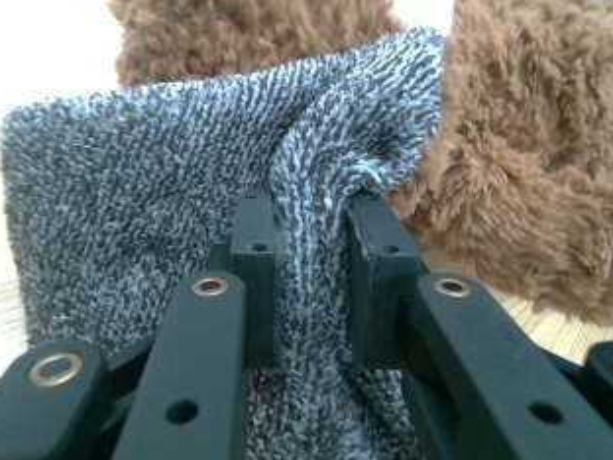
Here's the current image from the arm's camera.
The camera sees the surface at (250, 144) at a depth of 11.0 cm.
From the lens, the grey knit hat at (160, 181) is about 10.7 cm away.
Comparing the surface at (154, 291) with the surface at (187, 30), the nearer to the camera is the surface at (154, 291).
